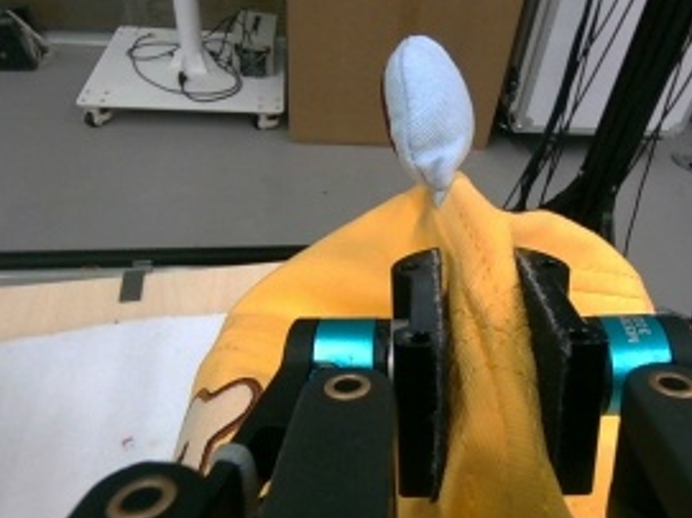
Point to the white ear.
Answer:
[427, 108]

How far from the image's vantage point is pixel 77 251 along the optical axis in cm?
155.1

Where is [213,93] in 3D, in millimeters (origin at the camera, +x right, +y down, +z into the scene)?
(-466, -596, 2078)

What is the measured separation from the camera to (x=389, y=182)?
1.905 m

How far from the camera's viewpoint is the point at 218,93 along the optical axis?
81.94 inches

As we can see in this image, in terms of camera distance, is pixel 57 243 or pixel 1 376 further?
pixel 57 243

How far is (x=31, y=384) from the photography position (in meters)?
0.513

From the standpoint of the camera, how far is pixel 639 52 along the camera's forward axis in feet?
3.524

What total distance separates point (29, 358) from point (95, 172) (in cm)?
145.2

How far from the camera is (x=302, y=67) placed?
1.883 meters

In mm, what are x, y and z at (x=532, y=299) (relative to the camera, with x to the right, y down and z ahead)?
(30, 7, 86)

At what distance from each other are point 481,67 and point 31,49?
170.7 cm

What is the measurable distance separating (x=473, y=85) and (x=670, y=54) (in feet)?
2.940

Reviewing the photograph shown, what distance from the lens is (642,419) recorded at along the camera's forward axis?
0.192 feet

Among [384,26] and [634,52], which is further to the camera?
[384,26]

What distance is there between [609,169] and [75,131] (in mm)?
1724

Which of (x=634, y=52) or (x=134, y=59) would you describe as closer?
(x=634, y=52)

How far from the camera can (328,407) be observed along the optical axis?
2.43 inches
